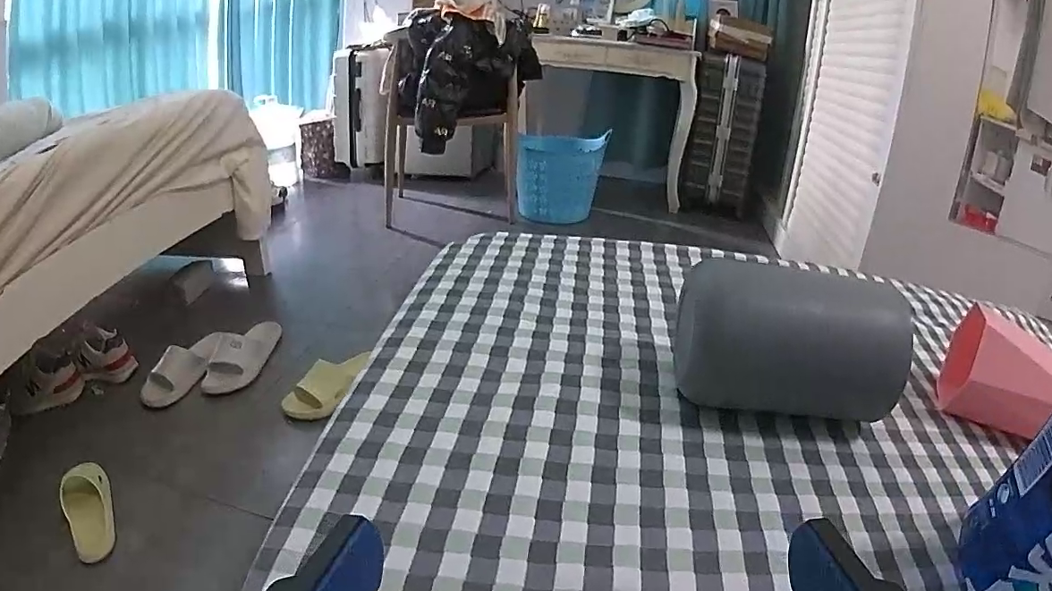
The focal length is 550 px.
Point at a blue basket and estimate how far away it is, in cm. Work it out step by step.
Position in the image: (561, 177)
Endpoints: (515, 178), (598, 178)
Span in the image = 598 − 515 = 83 px
Physical span ≈ 30.4 cm
Distance from the camera = focal length × physical span ÷ span in the image = 550 × 30.4 ÷ 83 = 201.4 cm
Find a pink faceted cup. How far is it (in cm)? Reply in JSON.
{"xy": [1008, 378], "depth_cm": 23.3}
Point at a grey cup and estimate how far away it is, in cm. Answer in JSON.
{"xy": [793, 342], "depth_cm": 21.8}
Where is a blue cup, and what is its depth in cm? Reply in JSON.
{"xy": [1020, 533], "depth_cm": 14.1}
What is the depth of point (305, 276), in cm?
148.5
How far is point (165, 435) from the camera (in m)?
0.852
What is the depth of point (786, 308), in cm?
21.8
